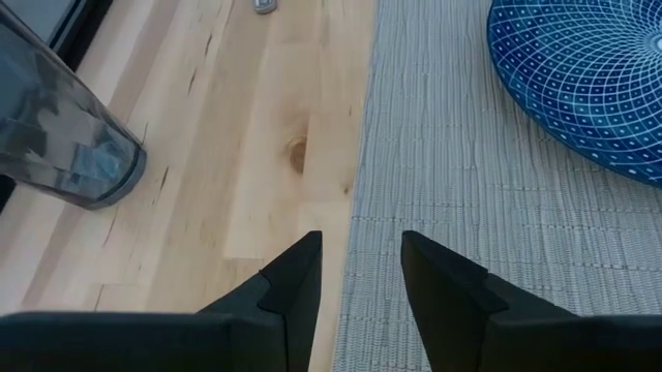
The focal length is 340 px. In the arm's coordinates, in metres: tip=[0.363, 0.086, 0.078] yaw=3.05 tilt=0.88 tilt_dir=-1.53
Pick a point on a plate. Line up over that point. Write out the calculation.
Plate: pixel (575, 48)
Spot straight below the gripper: (377, 299)
Gap right in the picture: about 0.141 m
Gap up in the picture: about 0.152 m
Picture right, in the arm's axes = (cos(yaw), sin(yaw)) = (cos(3.05), sin(3.05)) = (-0.996, 0.091)
Picture up, in the arm's axes = (-sin(yaw), cos(yaw)) = (-0.091, -0.996)
Move = gap right * picture right + gap up * picture up = 0.141 * (-0.996, 0.091) + 0.152 * (-0.091, -0.996) = (-0.154, -0.139) m
Goal = tip + move = (0.363, 0.086) + (-0.154, -0.139) = (0.209, -0.053) m
Distance to move = sqrt((-0.154)^2 + (-0.139)^2) = 0.207 m
Lined up before the move (within 0.02 m)? 0.207 >= 0.02, so no
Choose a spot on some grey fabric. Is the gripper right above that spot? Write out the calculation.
Grey fabric: pixel (470, 180)
Spot straight below the gripper: (377, 299)
Gap right in the picture: about 0.059 m
Gap up in the picture: about 0.066 m
Picture right, in the arm's axes = (cos(yaw), sin(yaw)) = (cos(3.05), sin(3.05)) = (-0.996, 0.091)
Picture up, in the arm's axes = (-sin(yaw), cos(yaw)) = (-0.091, -0.996)
Move = gap right * picture right + gap up * picture up = 0.059 * (-0.996, 0.091) + 0.066 * (-0.091, -0.996) = (-0.065, -0.060) m
Goal = tip + move = (0.363, 0.086) + (-0.065, -0.060) = (0.298, 0.026) m
Distance to move = sqrt((-0.065)^2 + (-0.060)^2) = 0.088 m
Lined up (within 0.02 m)? 0.088 >= 0.02, so no
